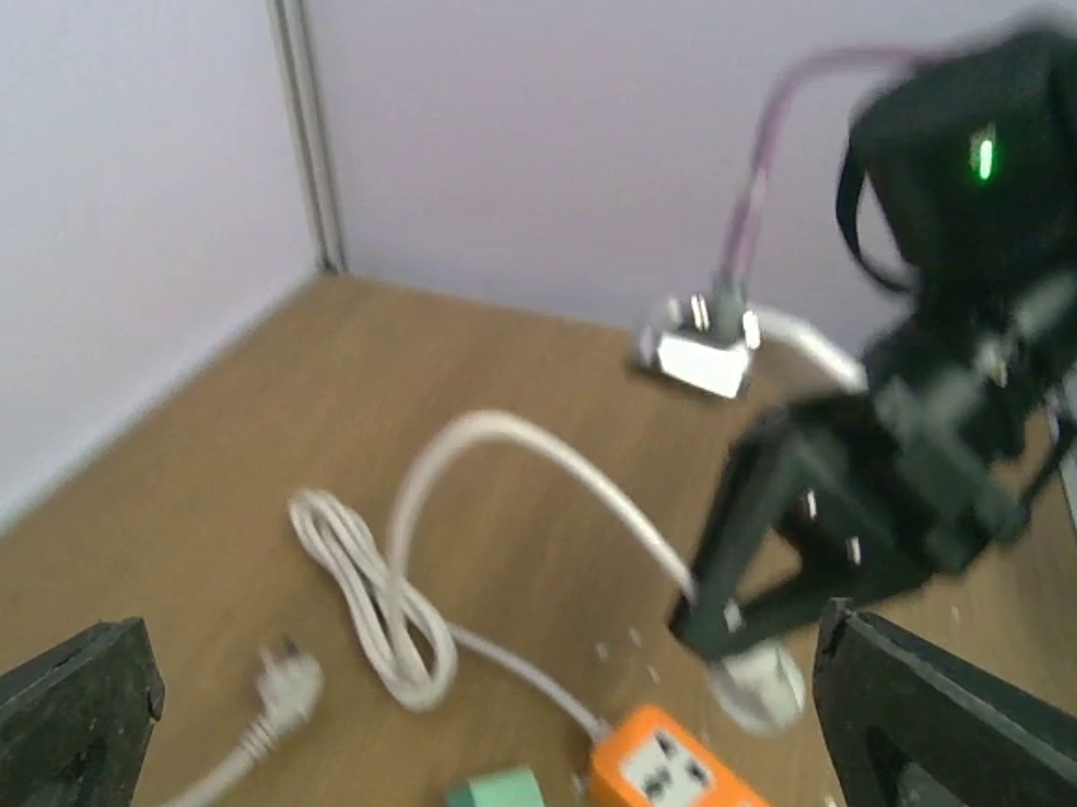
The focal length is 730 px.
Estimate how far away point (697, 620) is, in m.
0.252
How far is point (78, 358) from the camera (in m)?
0.586
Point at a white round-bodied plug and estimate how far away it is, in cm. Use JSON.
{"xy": [757, 683], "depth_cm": 25.4}
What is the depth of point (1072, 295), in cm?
24.7
